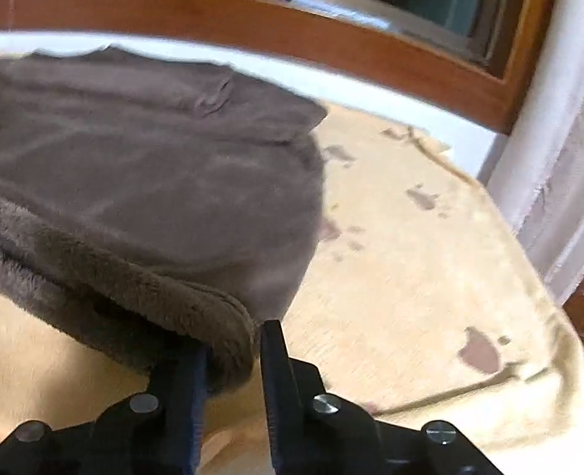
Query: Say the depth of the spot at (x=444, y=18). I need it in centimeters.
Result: 69.0 centimetres
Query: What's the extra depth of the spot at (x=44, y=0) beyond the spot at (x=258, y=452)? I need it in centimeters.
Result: 42.6 centimetres
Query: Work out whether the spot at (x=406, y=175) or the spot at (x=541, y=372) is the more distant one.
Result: the spot at (x=406, y=175)
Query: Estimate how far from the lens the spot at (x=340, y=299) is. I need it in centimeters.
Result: 25.7 centimetres
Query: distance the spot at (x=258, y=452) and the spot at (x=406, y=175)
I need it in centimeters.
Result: 42.6 centimetres
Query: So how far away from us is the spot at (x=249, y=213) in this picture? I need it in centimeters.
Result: 29.3 centimetres
